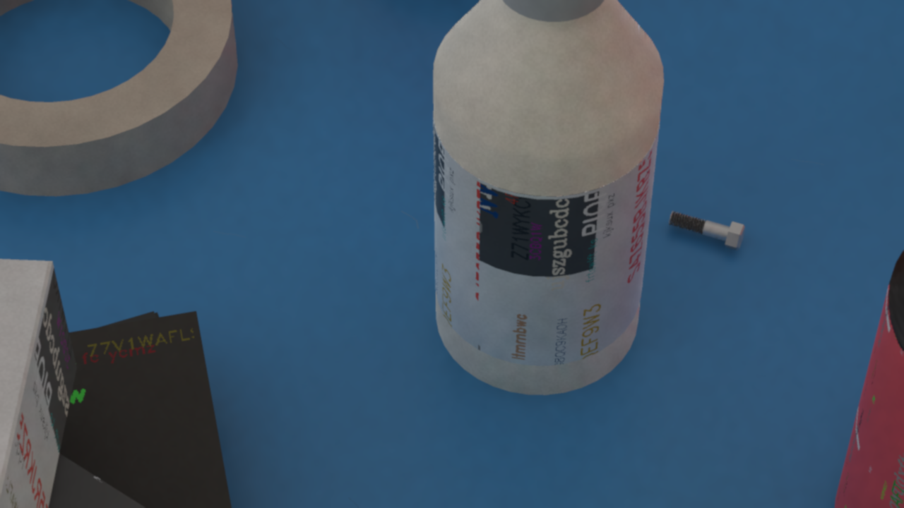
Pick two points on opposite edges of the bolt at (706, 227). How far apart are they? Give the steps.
Actual span ≈ 2.4 cm
Edge pixels: (669, 217), (742, 238)
Span in pixels = √((742 − 669)² + (238 − 217)²) = 76 px
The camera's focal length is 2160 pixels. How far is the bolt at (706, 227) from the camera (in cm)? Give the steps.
Distance from the camera = focal length × actual span / span in pixels = 2160 × 2.4 / 76 = 68.2 cm
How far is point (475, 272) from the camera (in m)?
0.619
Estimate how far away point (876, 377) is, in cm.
55.7
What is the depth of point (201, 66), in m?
0.708
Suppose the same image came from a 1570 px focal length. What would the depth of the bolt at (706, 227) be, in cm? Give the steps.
Distance from the camera = focal length × actual span / span in pixels = 1570 × 2.4 / 76 = 49.6 cm
